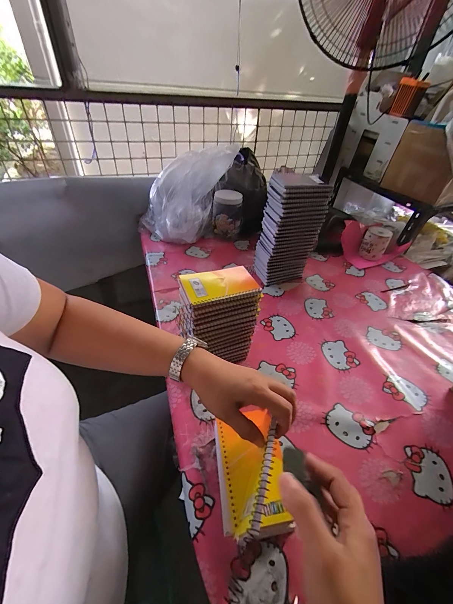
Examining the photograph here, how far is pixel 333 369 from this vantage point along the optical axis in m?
0.580

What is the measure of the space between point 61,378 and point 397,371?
63.8cm

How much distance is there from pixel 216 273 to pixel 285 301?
30.2 cm

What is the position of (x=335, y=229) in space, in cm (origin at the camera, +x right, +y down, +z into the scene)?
(46.0, -30.5, 111.1)

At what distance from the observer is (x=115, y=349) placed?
0.331 m

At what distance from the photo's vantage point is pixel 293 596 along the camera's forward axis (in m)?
0.319

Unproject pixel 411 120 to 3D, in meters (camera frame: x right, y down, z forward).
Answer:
(0.617, -0.603, 0.875)

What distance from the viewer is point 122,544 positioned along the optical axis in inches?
13.12

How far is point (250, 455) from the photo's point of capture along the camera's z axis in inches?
13.38

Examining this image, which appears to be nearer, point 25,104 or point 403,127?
point 25,104

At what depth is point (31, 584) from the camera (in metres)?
0.153

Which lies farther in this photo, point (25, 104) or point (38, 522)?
point (25, 104)

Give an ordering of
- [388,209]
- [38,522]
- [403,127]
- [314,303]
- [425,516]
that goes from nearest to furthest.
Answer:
1. [38,522]
2. [425,516]
3. [314,303]
4. [403,127]
5. [388,209]

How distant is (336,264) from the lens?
896 mm

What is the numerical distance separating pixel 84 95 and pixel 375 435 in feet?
3.725

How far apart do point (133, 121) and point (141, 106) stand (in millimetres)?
51

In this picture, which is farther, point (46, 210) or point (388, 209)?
point (388, 209)

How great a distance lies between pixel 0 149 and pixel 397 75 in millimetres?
1337

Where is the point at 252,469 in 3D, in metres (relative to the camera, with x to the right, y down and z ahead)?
(0.033, 0.210, 0.330)

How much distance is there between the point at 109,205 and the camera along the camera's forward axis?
3.252ft

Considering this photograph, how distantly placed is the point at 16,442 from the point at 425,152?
1.174 meters

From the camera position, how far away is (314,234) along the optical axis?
2.368ft

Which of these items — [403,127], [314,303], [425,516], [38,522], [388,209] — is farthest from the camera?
[388,209]
